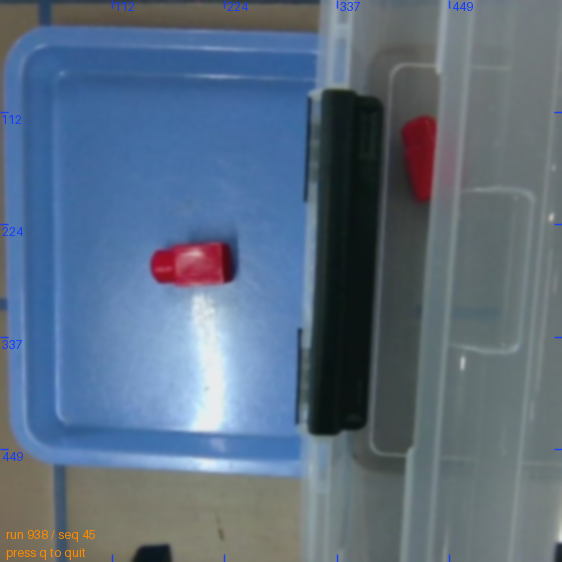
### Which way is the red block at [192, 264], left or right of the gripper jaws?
left

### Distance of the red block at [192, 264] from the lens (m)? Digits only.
0.470

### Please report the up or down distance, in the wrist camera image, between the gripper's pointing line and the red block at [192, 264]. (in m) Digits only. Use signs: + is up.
0.070

